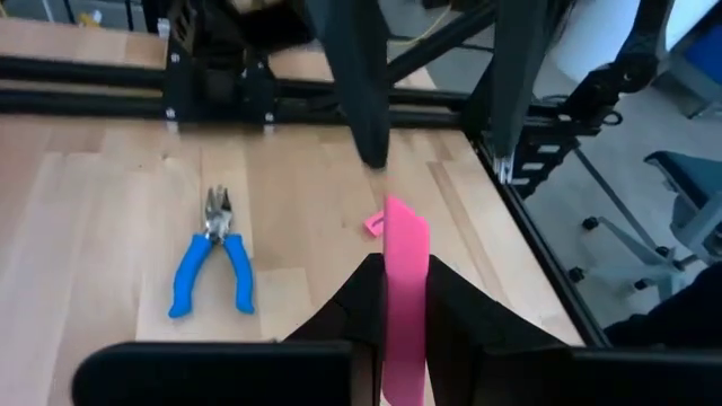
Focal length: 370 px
- the eraser located at (x=405, y=299) range from camera (inches): 3.6
- estimated depth of point (x=103, y=185) (inches): 13.9
- closer: point (x=455, y=356) or point (x=677, y=112): point (x=455, y=356)
- point (x=531, y=176) z-depth (inches): 27.9
- point (x=377, y=126) distance from viewpoint (inches): 4.7
- measured distance point (x=455, y=356) to the eraser located at (x=405, y=299) (inches): 0.9
